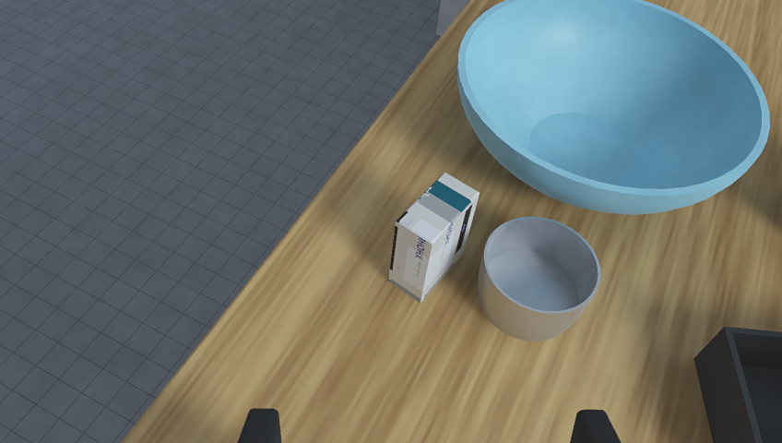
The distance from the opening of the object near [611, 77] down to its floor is 5.8 centimetres.
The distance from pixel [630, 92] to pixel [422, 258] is 21.6 centimetres.
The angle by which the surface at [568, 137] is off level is 0°.
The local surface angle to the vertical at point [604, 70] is 49°.
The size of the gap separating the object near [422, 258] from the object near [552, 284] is 1.3 centimetres.
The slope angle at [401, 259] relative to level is 90°.
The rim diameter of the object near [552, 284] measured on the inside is 5.5 centimetres.
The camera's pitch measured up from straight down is 38°.
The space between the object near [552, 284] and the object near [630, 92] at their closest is 1.2 centimetres.
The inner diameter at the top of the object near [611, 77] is 16.8 centimetres.
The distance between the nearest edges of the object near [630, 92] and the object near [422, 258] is 3.1 centimetres.
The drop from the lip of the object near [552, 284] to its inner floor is 2.6 centimetres.
